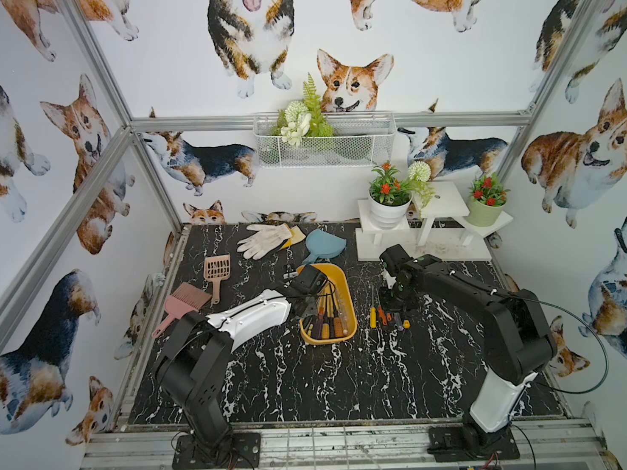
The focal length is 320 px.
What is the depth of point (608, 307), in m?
0.739
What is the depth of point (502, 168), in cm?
108.6
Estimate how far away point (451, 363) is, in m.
0.887
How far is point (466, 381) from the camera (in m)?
0.858
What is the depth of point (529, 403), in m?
0.820
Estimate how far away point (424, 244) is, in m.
1.144
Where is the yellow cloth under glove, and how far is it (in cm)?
(297, 236), 118.9 cm
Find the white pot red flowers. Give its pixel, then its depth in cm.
(390, 198), 89.0 cm
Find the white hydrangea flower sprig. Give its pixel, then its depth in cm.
(420, 172), 89.9 cm
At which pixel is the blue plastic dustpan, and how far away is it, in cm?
(322, 245), 117.7 cm
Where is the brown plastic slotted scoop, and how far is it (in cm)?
(215, 268), 110.6 cm
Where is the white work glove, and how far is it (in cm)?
(256, 245), 113.9 cm
